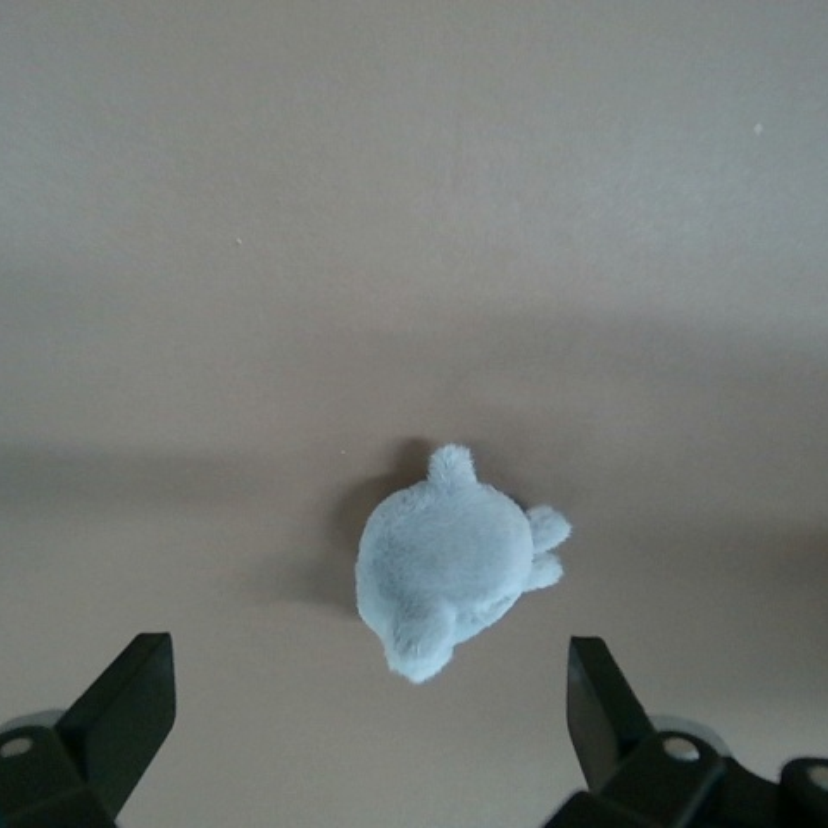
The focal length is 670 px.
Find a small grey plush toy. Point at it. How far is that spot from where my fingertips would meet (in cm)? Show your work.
Where the fingertips would meet: at (370, 674), depth ≈ 16.4 cm
Small grey plush toy: at (445, 561), depth ≈ 29.8 cm
Ahead = object depth - fingertip depth = 29.8 - 16.4 = 13.4 cm
Right of the fingertips ≈ 2.5 cm
Down from the fingertips ≈ 0.0 cm
Total distance = √(ahead² + right² + down²) = √(13.4² + 2.5² + 0.0²) = 13.6 cm
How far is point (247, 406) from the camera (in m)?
0.33
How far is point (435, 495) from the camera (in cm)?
31.5
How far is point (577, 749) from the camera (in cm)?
14.1
